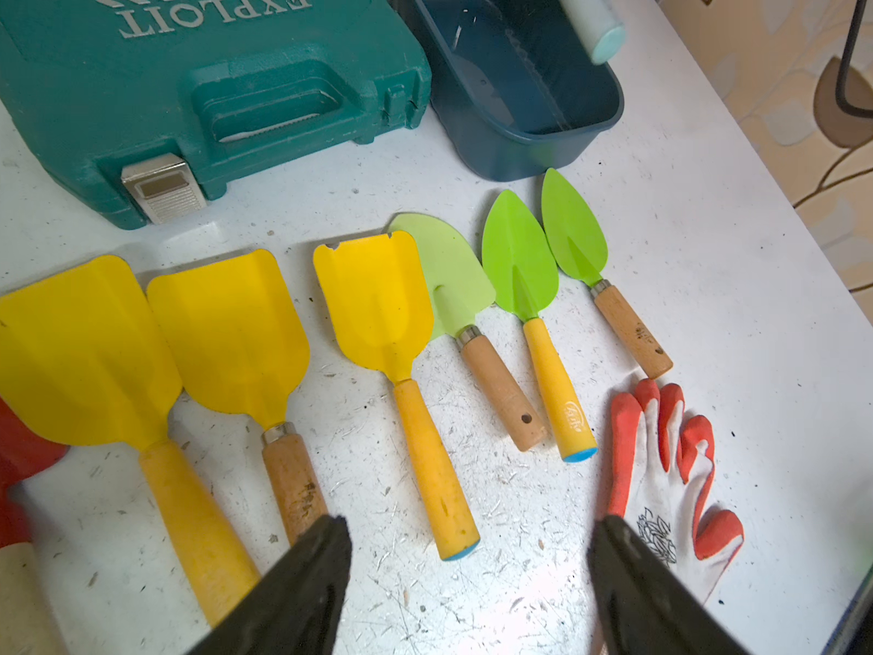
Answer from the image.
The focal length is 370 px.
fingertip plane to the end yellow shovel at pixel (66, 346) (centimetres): 11
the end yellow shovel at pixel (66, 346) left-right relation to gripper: left
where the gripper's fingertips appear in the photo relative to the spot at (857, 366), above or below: below
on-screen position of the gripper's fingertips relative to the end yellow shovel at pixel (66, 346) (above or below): below
